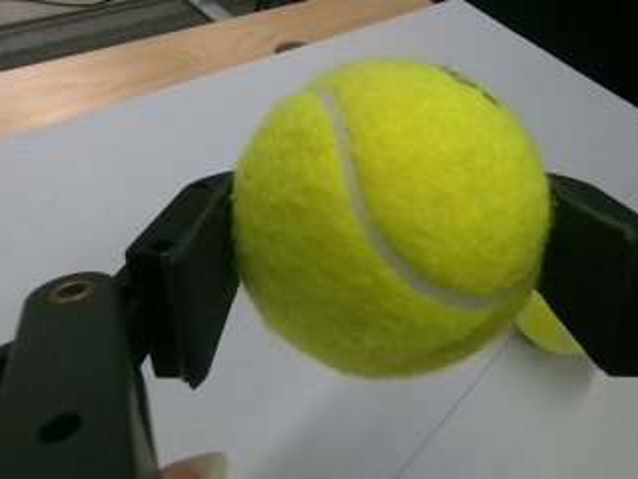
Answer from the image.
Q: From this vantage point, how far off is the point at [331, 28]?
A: Approximately 48.9 centimetres.
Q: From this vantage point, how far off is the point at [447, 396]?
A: Approximately 22.0 centimetres.
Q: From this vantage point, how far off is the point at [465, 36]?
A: Approximately 48.2 centimetres.
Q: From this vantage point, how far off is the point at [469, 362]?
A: Approximately 23.4 centimetres.
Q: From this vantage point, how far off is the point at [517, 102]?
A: Approximately 41.1 centimetres.
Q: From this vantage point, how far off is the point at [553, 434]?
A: Approximately 21.5 centimetres.
